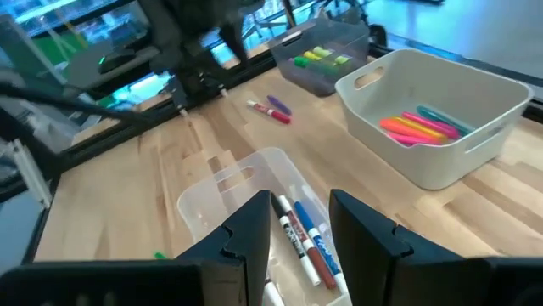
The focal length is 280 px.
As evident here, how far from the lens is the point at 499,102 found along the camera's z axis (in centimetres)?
31.8

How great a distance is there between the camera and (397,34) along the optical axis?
97.94 inches

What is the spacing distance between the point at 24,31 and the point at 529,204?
1944mm

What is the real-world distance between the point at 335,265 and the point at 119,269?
0.28 meters

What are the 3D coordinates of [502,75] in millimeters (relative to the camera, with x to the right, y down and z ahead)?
(1408, -483, 1697)

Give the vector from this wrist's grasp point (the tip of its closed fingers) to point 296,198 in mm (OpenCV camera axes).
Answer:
(16, 43, 265)

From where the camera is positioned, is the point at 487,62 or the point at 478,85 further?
the point at 487,62

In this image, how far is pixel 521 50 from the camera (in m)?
1.81

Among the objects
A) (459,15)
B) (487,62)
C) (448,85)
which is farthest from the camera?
(459,15)

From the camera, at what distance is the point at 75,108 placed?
0.56 metres

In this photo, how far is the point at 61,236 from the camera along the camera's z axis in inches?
18.10

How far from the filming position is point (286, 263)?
0.31 m

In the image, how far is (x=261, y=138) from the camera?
1.630ft

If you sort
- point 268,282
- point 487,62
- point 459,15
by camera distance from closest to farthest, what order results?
1. point 268,282
2. point 487,62
3. point 459,15

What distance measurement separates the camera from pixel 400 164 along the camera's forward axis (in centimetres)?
34.1

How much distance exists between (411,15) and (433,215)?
298.8 cm

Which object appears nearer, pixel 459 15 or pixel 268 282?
pixel 268 282

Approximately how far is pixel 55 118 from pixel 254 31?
7.679 ft

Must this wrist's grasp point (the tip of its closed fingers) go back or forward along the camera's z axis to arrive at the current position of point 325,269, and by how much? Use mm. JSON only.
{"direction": "forward", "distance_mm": 173}

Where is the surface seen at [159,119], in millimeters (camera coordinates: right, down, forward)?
(-279, -79, 648)

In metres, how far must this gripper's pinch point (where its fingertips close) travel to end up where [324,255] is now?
0.21

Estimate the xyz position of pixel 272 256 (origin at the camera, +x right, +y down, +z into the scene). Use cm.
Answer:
(-0.5, 12.1, 32.3)

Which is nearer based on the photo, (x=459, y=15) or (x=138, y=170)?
(x=138, y=170)

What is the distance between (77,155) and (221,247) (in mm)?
714

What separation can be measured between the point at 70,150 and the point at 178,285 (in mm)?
770

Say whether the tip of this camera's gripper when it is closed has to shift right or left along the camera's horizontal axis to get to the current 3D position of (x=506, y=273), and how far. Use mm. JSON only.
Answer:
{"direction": "right", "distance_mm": 19}

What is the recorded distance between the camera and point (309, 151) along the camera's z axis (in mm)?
437
